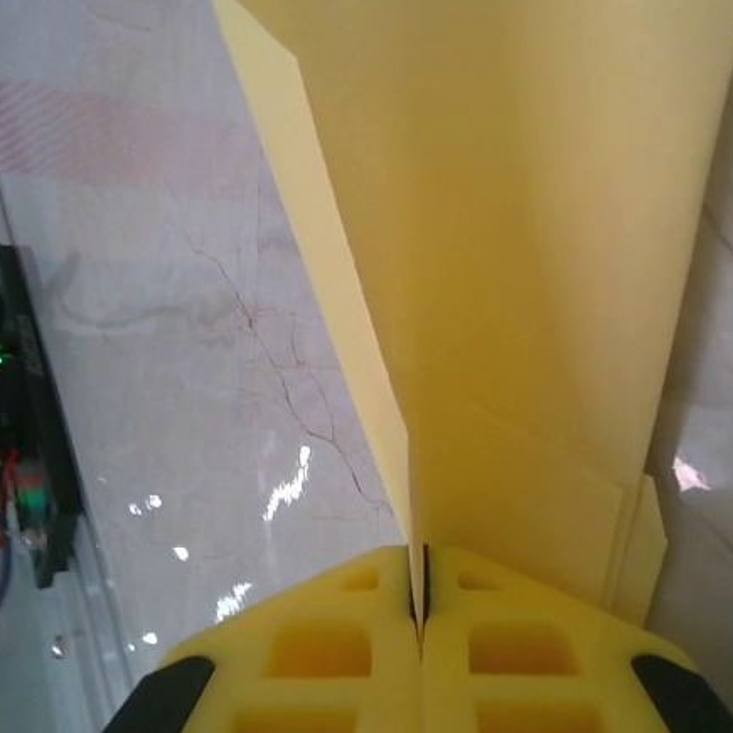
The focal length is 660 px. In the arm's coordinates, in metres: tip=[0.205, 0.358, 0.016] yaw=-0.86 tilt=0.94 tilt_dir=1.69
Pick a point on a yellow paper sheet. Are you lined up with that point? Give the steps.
Yellow paper sheet: at (489, 103)
Spot straight below the gripper: (464, 570)
Error right in the picture ≈ 0.014 m
Error up in the picture ≈ 0.064 m
Picture right, in the arm's axes = (cos(yaw), sin(yaw)) = (cos(-0.86), sin(-0.86)) = (0.652, -0.758)
Picture up, in the arm's axes = (-sin(yaw), cos(yaw)) = (0.758, 0.652)
Move = error right × picture right + error up × picture up = 0.014 × (0.652, -0.758) + 0.064 × (0.758, 0.652) = (0.058, 0.031) m
Target = tip + move = (0.205, 0.358) + (0.058, 0.031) = (0.263, 0.389) m
Length of the move = √(0.058² + 0.031²) = 0.066 m
Lined up (within 0.02 m)? 0.066 ≥ 0.02, so no
